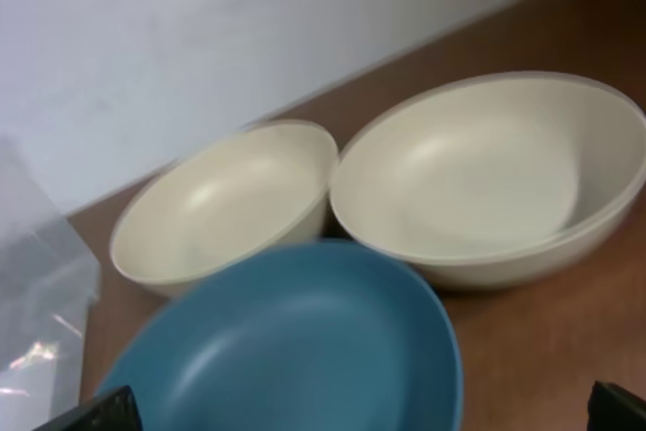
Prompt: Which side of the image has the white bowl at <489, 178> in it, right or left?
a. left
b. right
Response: b. right

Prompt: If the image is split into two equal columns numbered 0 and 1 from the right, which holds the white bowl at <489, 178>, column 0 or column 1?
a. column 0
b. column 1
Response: a. column 0

